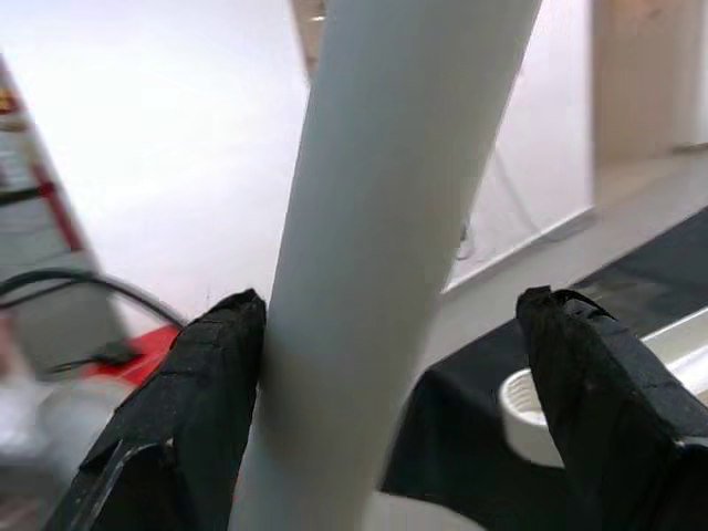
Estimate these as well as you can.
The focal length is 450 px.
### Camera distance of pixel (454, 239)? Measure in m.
About 0.085 metres.

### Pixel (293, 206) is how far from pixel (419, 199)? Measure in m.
Somewhere around 0.025 metres.

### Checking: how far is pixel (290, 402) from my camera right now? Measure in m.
Maybe 0.089 metres.

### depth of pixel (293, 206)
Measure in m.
I'd estimate 0.086 metres.

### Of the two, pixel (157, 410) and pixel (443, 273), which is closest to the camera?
That would be pixel (157, 410).

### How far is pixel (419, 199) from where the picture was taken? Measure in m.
0.076 metres, roughly.

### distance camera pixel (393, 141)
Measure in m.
Roughly 0.072 metres from the viewpoint.

